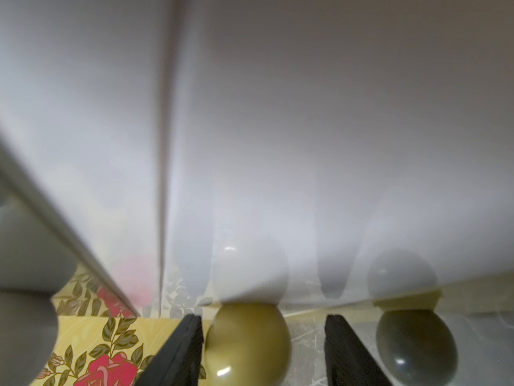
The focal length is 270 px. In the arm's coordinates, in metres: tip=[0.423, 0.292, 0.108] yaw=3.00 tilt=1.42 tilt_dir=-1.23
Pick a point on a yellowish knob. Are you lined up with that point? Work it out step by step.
Yellowish knob: at (248, 334)
Spot straight below the gripper: (258, 328)
Offset right in the image ≈ 0.004 m
Offset up in the image ≈ -0.002 m
Image right, in the arm's axes = (cos(yaw), sin(yaw)) = (cos(3.00), sin(3.00)) = (-0.990, 0.141)
Image up, in the arm's axes = (-sin(yaw), cos(yaw)) = (-0.141, -0.990)
Move = offset right × image right + offset up × image up = 0.004 × (-0.990, 0.141) + (-0.002) × (-0.141, -0.990) = (-0.004, 0.003) m
New position = tip + move = (0.423, 0.292) + (-0.004, 0.003) = (0.419, 0.295) m
Length of the move = √((-0.004)² + 0.003²) = 0.005 m
Lined up (within 0.02 m)? 0.005 < 0.02, so yes
